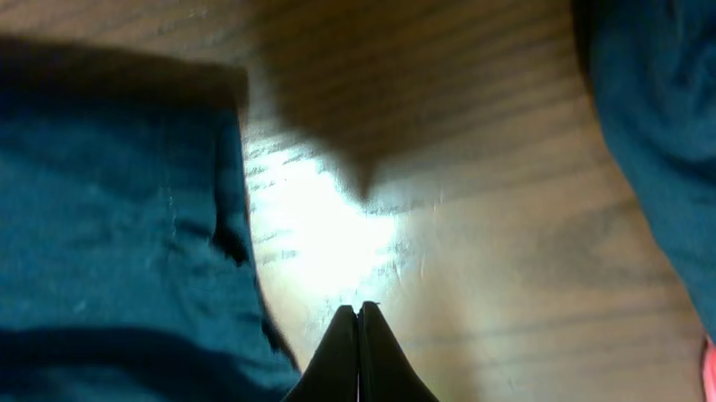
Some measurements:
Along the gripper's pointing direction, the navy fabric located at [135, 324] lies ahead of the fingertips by 3.6 centimeters.
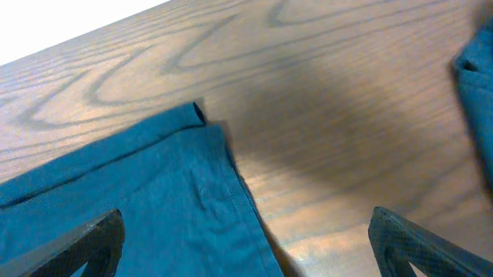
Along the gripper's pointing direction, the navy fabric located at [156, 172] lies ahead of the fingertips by 15.2 centimeters.
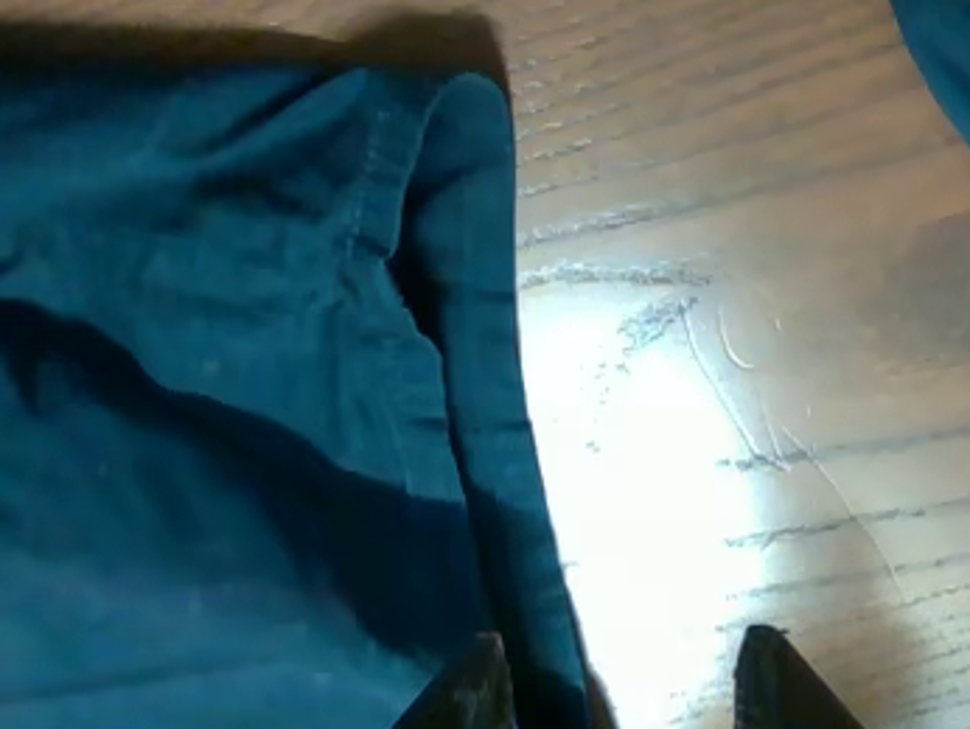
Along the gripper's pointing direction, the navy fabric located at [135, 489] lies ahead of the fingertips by 13.6 centimeters.
